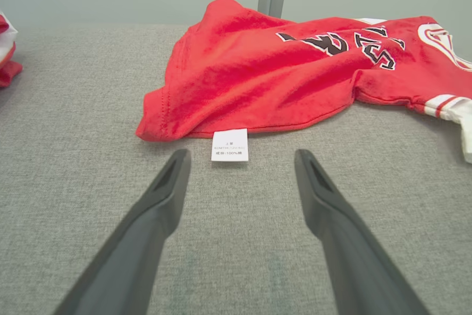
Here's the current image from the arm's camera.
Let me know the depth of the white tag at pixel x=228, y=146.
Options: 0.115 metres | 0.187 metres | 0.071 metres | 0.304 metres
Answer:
0.187 metres
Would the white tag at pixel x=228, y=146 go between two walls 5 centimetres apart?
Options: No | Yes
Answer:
Yes
